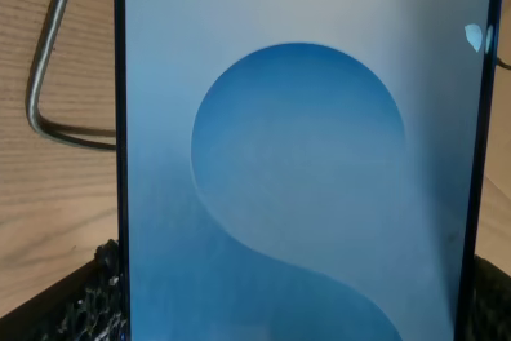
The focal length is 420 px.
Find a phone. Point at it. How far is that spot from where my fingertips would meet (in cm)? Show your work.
Where the fingertips would meet: at (291, 280), depth ≈ 9.5 cm
Phone: at (309, 8), depth ≈ 8.2 cm
Forward = object depth - fingertip depth = 8.2 - 9.5 = -1.3 cm
Right of the fingertips ≈ 0.3 cm
Down from the fingertips ≈ -5.8 cm
Total distance = sqrt(forward^2 + right^2 + down^2) = sqrt((-1.3)^2 + 0.3^2 + (-5.8)^2) = 6.0 cm
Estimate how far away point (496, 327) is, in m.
0.08
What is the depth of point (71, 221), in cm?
27.5
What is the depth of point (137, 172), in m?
0.09
